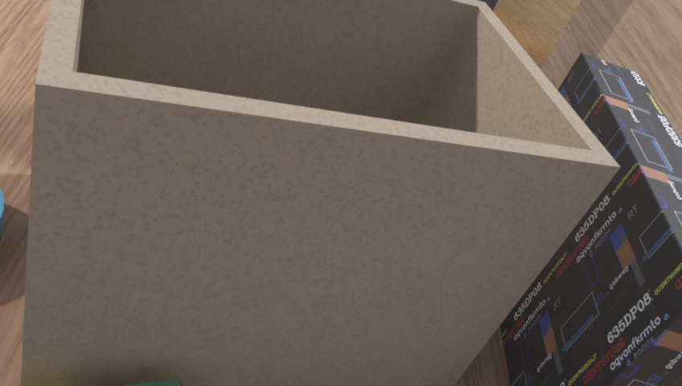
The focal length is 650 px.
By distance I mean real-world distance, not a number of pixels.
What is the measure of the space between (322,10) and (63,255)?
252 millimetres

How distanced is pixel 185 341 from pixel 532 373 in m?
0.261

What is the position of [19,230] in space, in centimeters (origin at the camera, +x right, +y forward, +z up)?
(-23.4, 47.2, -2.7)

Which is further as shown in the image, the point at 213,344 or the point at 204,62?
the point at 204,62

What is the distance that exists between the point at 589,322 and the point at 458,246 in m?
0.125

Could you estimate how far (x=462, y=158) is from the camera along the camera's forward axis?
332 millimetres

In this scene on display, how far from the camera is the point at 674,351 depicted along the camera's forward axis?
14.66 inches

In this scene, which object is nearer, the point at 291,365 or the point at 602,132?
the point at 291,365

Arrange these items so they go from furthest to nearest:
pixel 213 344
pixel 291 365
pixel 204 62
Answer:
pixel 204 62 → pixel 291 365 → pixel 213 344

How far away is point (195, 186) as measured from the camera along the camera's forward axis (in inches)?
11.99

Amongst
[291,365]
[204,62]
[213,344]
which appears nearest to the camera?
[213,344]

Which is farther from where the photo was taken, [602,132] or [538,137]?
[602,132]

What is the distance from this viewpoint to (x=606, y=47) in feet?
5.726

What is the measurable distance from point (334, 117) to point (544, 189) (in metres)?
0.135

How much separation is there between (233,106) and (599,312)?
285 mm

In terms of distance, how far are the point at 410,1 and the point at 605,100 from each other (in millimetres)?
172

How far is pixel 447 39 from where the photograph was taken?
19.97 inches

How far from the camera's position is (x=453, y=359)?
1.544 feet

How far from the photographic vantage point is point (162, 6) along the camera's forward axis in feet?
1.433

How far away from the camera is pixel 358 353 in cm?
43.6

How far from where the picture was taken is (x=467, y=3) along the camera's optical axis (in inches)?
19.31

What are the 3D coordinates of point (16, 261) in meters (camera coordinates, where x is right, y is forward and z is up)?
(-0.226, 0.451, -0.048)

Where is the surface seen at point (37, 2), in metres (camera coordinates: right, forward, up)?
(-0.331, 0.708, 0.208)
